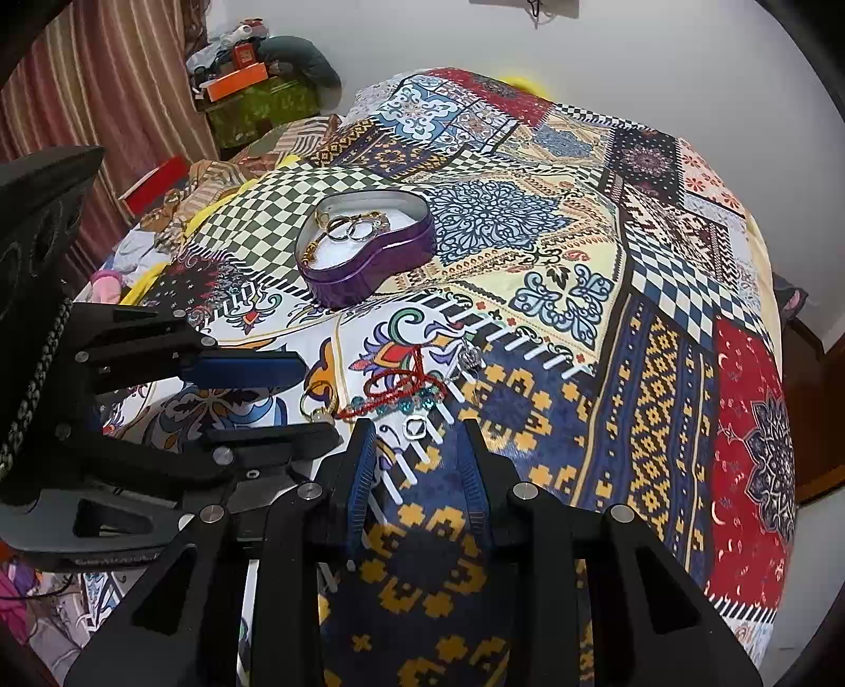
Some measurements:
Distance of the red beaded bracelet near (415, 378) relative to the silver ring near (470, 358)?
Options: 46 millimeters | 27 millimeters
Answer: 27 millimeters
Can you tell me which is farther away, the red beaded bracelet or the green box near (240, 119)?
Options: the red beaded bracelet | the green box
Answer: the green box
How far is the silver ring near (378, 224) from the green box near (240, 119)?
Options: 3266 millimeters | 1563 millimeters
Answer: 1563 millimeters
